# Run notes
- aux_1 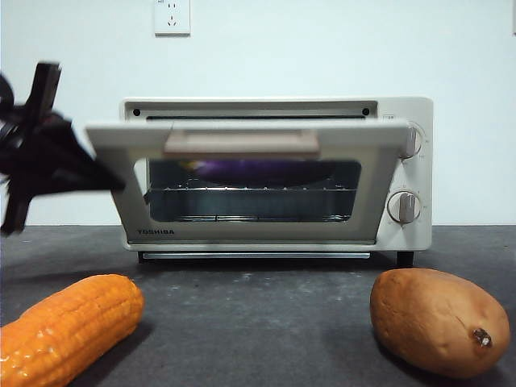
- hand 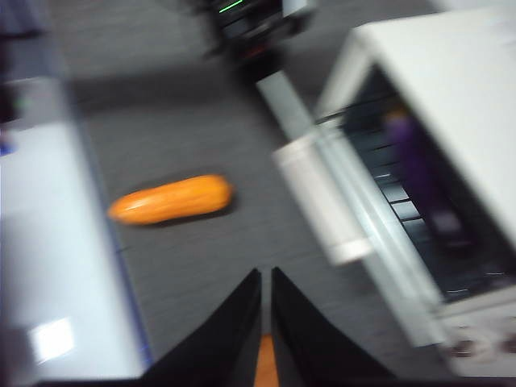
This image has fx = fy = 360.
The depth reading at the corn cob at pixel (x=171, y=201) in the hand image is 43 centimeters.
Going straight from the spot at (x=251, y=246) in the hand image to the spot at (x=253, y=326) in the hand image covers 36 centimeters.
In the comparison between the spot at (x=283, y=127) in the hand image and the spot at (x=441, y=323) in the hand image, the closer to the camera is the spot at (x=441, y=323) in the hand image.
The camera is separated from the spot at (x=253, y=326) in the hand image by 9 centimeters.
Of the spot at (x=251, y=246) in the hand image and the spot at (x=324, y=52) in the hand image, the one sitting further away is the spot at (x=324, y=52) in the hand image.
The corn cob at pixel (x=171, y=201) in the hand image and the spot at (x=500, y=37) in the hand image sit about 43 centimeters from each other.
